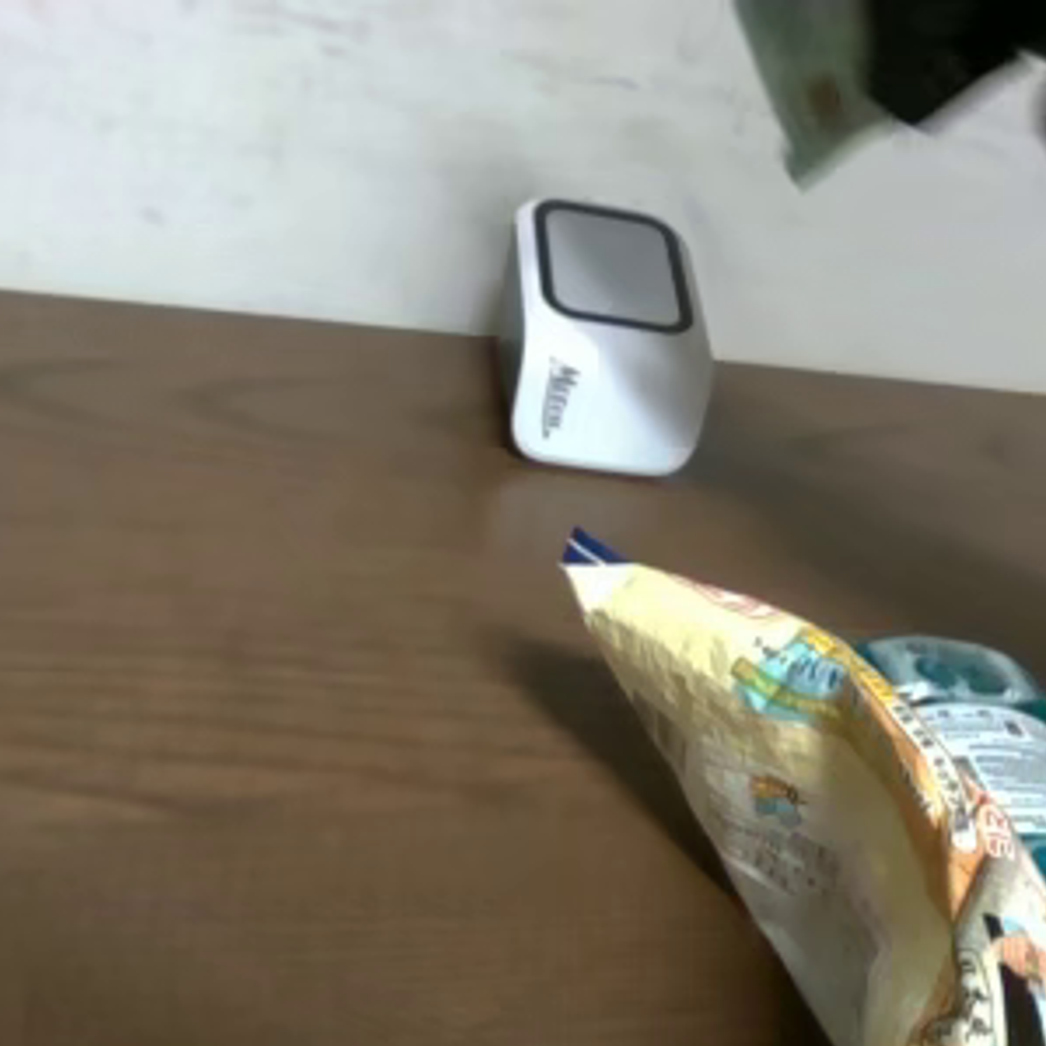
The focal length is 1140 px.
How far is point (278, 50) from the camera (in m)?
0.517
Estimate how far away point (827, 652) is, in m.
0.273
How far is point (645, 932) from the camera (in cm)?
31.4
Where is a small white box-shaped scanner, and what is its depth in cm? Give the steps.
Pixel: (603, 334)
Edge pixels: (514, 334), (707, 341)
Apparent size = √((707 - 514)² + (341 - 334)²) = 193 px
Real size ≈ 8.7 cm
Distance from the camera = focal length · real size / apparent size = 1140 · 8.7 / 193 = 51.4 cm
